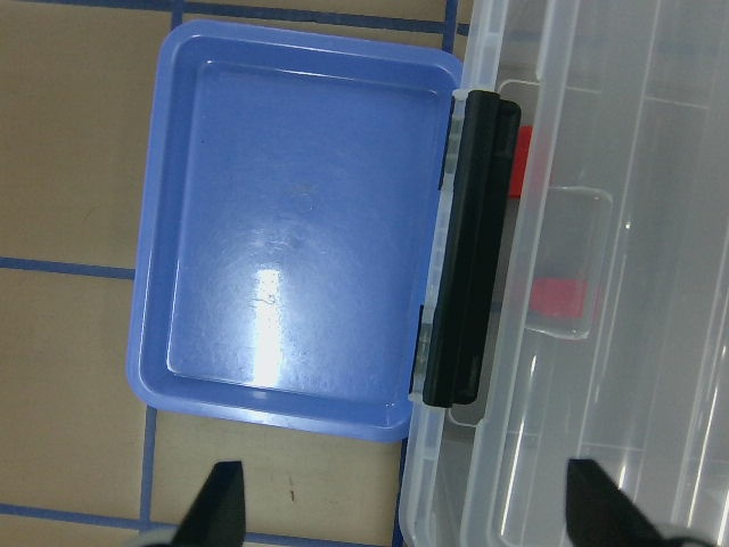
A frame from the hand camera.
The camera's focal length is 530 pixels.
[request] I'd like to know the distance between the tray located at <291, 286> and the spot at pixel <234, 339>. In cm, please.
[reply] 7
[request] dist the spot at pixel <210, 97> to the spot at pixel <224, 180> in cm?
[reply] 7
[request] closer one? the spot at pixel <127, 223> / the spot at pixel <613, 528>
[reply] spot at pixel <613, 528>
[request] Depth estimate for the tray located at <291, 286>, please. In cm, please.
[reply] 47
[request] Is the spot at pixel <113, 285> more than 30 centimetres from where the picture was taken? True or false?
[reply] true
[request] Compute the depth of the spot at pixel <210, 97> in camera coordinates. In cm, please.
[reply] 47
